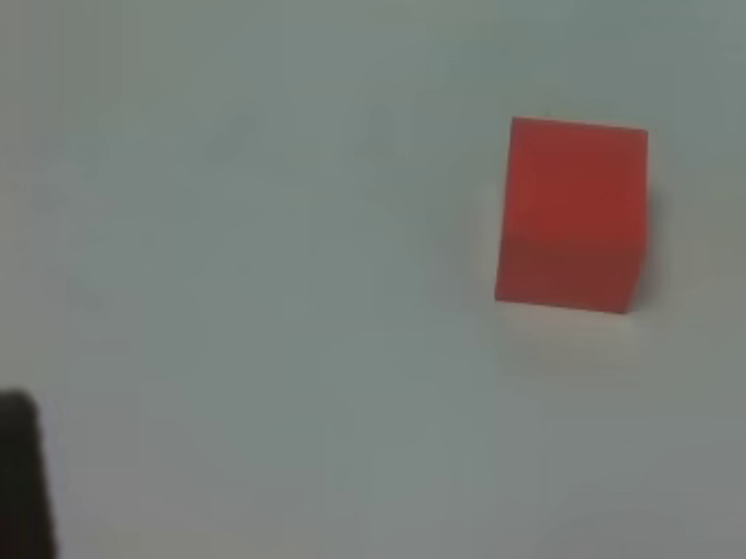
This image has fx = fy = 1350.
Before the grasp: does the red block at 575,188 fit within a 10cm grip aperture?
yes

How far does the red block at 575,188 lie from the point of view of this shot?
38.2cm

